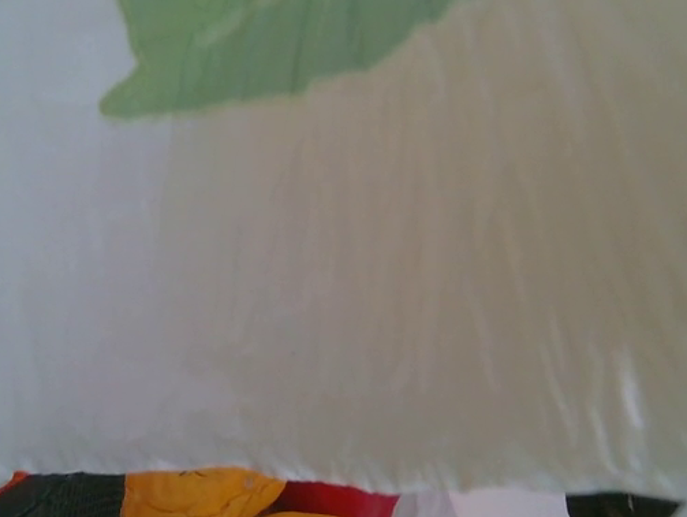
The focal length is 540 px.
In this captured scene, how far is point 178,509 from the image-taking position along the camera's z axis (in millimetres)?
155

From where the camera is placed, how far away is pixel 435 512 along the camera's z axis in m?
0.272

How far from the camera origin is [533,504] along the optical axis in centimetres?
29.8

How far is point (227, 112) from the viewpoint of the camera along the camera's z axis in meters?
0.184

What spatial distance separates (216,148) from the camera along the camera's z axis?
18.1 centimetres

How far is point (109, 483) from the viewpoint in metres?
0.090

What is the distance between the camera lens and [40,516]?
2.72 inches
